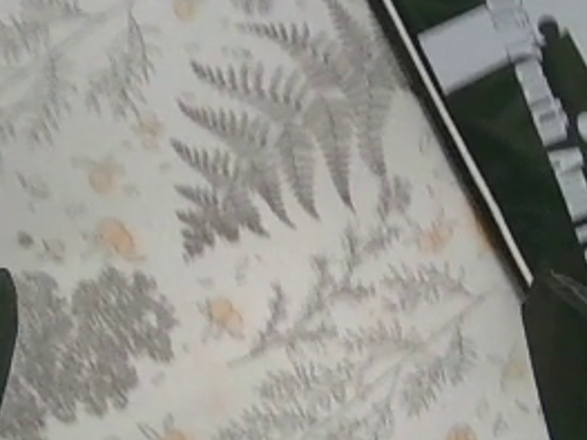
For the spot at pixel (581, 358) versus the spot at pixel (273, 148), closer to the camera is the spot at pixel (581, 358).
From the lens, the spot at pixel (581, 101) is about 43 cm away.
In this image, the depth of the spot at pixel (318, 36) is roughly 42 cm.
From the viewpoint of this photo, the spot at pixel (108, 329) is 38 cm away.
